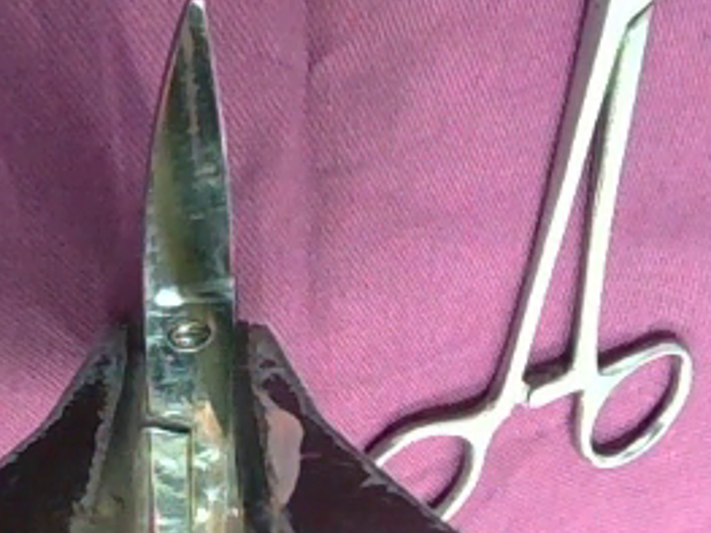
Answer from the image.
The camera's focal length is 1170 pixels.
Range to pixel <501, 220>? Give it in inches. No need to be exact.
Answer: 7 inches
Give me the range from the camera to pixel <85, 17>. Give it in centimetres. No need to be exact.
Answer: 12 centimetres
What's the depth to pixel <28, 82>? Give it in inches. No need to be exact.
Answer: 5 inches
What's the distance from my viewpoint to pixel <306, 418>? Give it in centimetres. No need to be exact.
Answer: 11 centimetres
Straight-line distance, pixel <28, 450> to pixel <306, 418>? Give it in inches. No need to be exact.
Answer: 1 inch
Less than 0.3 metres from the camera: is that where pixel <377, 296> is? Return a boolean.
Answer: True
